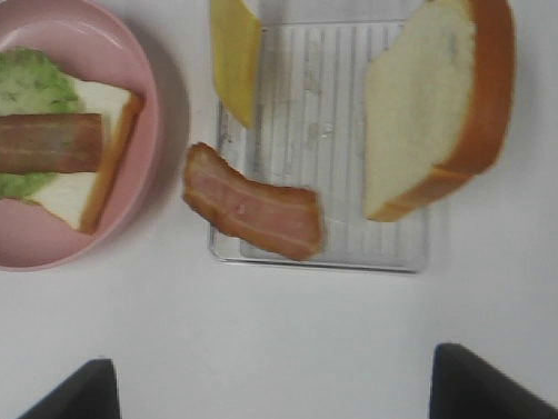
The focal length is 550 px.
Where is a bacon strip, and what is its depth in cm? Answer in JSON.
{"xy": [13, 143], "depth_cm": 40.2}
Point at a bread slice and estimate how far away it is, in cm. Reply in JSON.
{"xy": [438, 89], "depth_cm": 27.4}
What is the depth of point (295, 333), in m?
0.38
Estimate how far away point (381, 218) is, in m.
0.35
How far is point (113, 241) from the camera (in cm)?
41.1
